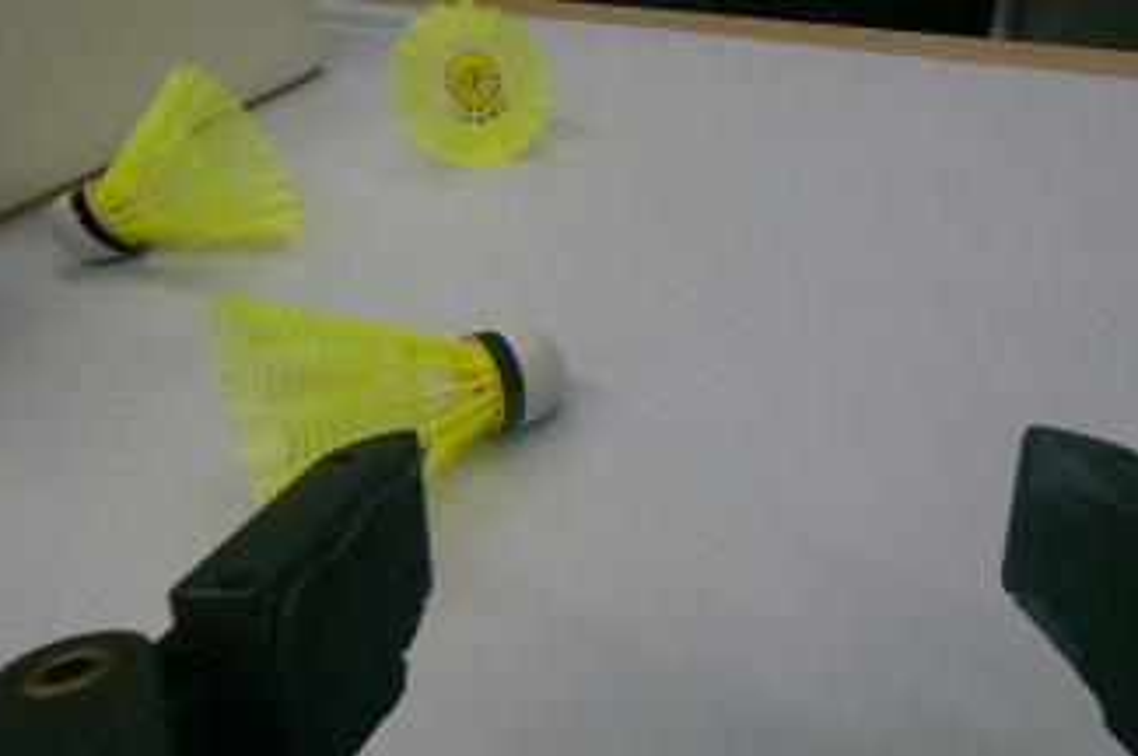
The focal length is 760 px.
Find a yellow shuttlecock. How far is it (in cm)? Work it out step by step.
Pixel: (470, 85)
Opposite edges: (393, 84), (547, 84)
Apparent span = 547 - 393 = 154 px
True span ≈ 6.4 cm
Distance = focal length · true span / apparent span = 760 · 6.4 / 154 = 31.6 cm
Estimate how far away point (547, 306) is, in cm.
25.2
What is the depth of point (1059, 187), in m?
0.291
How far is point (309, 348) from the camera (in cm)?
16.1
